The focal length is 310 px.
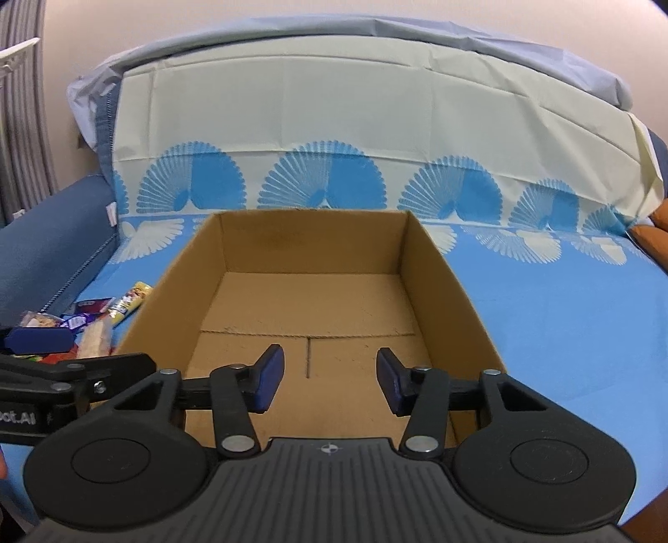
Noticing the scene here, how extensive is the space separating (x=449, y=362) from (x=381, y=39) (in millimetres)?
668

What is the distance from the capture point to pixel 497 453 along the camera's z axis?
49 millimetres

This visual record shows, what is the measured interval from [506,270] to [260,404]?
573 millimetres

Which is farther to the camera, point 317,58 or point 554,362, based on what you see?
point 317,58

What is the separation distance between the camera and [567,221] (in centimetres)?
69.3

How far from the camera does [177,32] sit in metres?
0.57

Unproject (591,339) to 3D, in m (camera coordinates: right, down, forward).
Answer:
(0.422, 0.096, 0.367)

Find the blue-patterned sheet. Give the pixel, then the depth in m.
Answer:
[563,317], 0.415 m

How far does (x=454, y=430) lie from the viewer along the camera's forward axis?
0.23m

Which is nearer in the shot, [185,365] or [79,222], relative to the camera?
[185,365]

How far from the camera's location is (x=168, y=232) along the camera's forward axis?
0.64 meters

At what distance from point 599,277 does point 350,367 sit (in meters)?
0.62

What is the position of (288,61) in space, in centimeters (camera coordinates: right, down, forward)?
(-9.0, -46.7, 54.5)

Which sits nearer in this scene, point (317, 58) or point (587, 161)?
point (317, 58)

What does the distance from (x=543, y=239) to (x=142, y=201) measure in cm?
98.8

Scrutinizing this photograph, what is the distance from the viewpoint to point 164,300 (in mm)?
277

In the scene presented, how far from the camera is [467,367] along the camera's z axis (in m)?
0.24

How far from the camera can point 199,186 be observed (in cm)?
63.1
